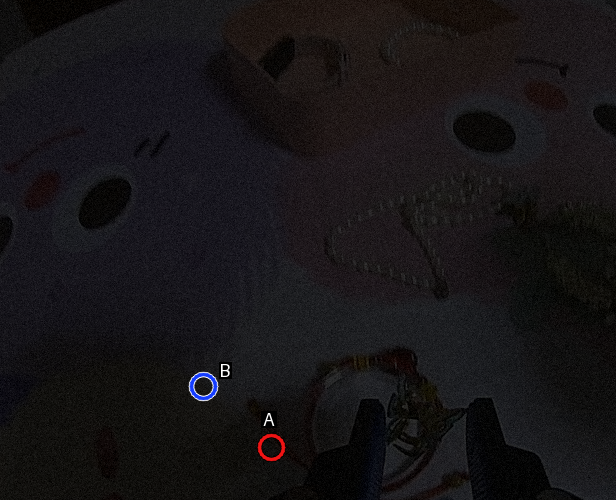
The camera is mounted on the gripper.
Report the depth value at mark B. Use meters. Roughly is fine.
about 0.21 m
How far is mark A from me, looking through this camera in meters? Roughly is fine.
about 0.19 m
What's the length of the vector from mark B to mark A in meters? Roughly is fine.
about 0.04 m
